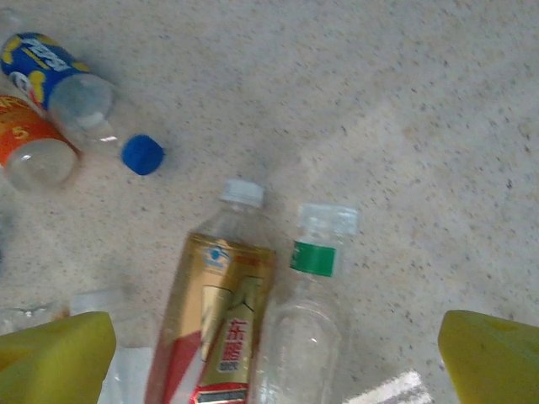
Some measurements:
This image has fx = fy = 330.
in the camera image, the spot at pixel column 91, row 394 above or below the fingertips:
below
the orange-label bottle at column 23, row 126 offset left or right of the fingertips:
left 22.2 centimeters
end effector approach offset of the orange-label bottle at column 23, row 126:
22.1 centimeters
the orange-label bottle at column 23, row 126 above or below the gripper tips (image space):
above
